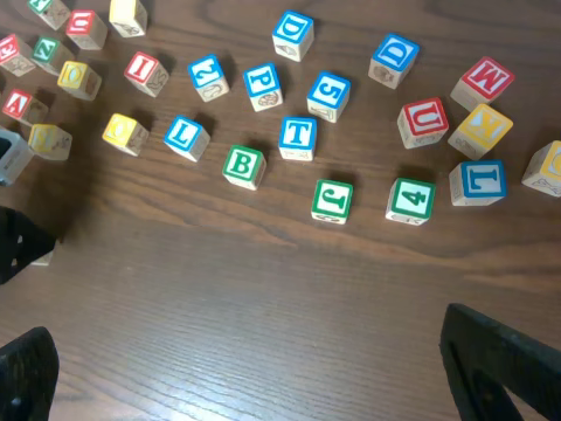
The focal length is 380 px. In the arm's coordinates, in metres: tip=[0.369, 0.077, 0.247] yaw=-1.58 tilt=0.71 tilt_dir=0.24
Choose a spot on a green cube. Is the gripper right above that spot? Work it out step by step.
Green cube: at (331, 202)
Spot straight below the gripper: (297, 320)
Offset right in the image ≈ 0.033 m
Offset up in the image ≈ 0.096 m
Image right, in the arm's axes = (cos(yaw), sin(yaw)) = (cos(-1.58), sin(-1.58)) = (-0.009, -1.000)
Image up, in the arm's axes = (-sin(yaw), cos(yaw)) = (1.000, -0.009)
Move = offset right × image right + offset up × image up = 0.033 × (-0.009, -1.000) + 0.096 × (1.000, -0.009) = (0.096, -0.034) m
Goal = tip + move = (0.369, 0.077) + (0.096, -0.034) = (0.465, 0.043) m
Distance to move = √(0.096² + (-0.034)²) = 0.102 m
Lined up (within 0.02 m)? 0.102 ≥ 0.02, so no
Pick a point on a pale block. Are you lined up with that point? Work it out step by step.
Pale block: at (126, 135)
Spot straight below the gripper: (297, 320)
Offset right in the image ≈ -0.161 m
Offset up in the image ≈ 0.177 m
Image right, in the arm's axes = (cos(yaw), sin(yaw)) = (cos(-1.58), sin(-1.58)) = (-0.009, -1.000)
Image up, in the arm's axes = (-sin(yaw), cos(yaw)) = (1.000, -0.009)
Move = offset right × image right + offset up × image up = -0.161 × (-0.009, -1.000) + 0.177 × (1.000, -0.009) = (0.178, 0.159) m
Goal = tip + move = (0.369, 0.077) + (0.178, 0.159) = (0.547, 0.236) m
Distance to move = √(0.178² + 0.159²) = 0.239 m
Lined up (within 0.02 m)? 0.239 ≥ 0.02, so no
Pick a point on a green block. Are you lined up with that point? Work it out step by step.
Green block: at (243, 171)
Spot straight below the gripper: (297, 320)
Offset right in the image ≈ -0.041 m
Offset up in the image ≈ 0.130 m
Image right, in the arm's axes = (cos(yaw), sin(yaw)) = (cos(-1.58), sin(-1.58)) = (-0.009, -1.000)
Image up, in the arm's axes = (-sin(yaw), cos(yaw)) = (1.000, -0.009)
Move = offset right × image right + offset up × image up = -0.041 × (-0.009, -1.000) + 0.130 × (1.000, -0.009) = (0.130, 0.040) m
Goal = tip + move = (0.369, 0.077) + (0.130, 0.040) = (0.499, 0.117) m
Distance to move = √(0.130² + 0.040²) = 0.136 m
Lined up (within 0.02 m)? 0.136 ≥ 0.02, so no
